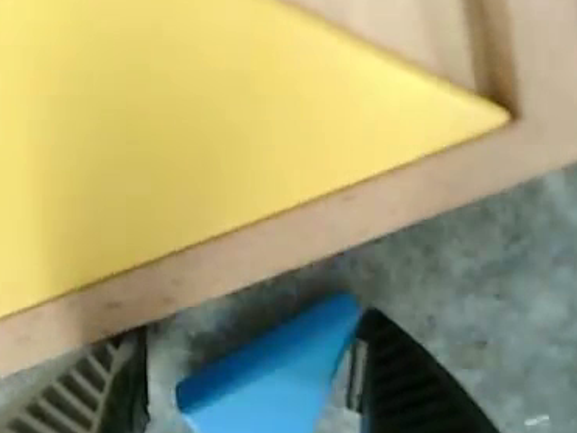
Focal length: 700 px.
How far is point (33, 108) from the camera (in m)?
0.097
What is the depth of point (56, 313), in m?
0.111
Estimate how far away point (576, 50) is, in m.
0.102
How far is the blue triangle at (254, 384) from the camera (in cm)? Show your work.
Actual span ≈ 2.1 cm
Edge pixels: (208, 366), (321, 410)
Span in the image = √((321 - 208)² + (410 - 366)²) = 121 px
Depth = focal length × actual span / span in the image = 700 × 2.1 / 121 = 12.1 cm
